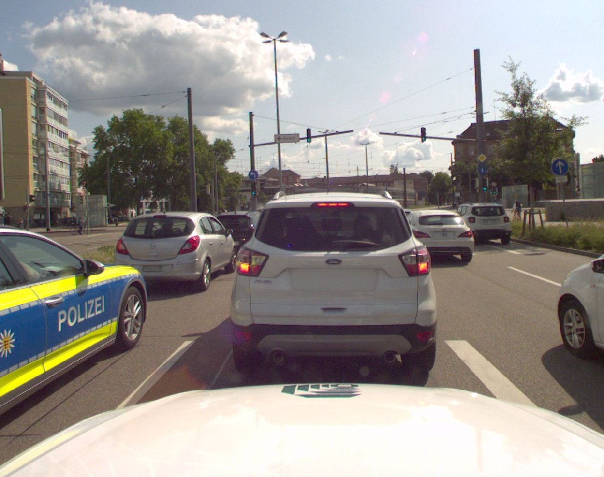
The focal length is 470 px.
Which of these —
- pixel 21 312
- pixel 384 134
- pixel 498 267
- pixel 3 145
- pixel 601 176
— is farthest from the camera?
pixel 601 176

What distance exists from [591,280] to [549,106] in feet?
54.6

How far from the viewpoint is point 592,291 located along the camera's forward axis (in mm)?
4433

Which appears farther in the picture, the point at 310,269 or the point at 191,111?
the point at 191,111

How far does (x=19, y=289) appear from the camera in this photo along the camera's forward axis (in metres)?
3.44

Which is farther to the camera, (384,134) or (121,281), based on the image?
(384,134)

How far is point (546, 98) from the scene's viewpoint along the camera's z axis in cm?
1839

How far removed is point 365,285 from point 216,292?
17.8 ft

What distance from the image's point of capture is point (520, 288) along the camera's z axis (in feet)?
28.0

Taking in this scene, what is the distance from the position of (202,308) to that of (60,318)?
3.39m

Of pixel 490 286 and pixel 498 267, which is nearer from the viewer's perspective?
pixel 490 286

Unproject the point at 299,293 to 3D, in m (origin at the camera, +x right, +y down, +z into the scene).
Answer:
(-0.02, 0.42, 3.75)

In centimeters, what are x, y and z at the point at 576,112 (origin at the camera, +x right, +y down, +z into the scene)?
(1114, -505, 1843)

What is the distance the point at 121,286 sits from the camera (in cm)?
495

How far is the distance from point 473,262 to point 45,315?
11.1 m

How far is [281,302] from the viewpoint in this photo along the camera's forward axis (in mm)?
3729

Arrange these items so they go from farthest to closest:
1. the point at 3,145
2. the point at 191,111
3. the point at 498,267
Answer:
the point at 191,111 > the point at 498,267 > the point at 3,145

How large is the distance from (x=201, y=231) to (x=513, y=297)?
5.62 meters

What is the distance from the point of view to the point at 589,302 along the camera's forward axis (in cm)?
443

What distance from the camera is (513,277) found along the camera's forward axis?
9928mm

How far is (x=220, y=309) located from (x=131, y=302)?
2145 millimetres

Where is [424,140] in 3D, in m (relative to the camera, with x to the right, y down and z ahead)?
(7.34, -5.83, 27.51)

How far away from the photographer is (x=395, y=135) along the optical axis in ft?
91.5
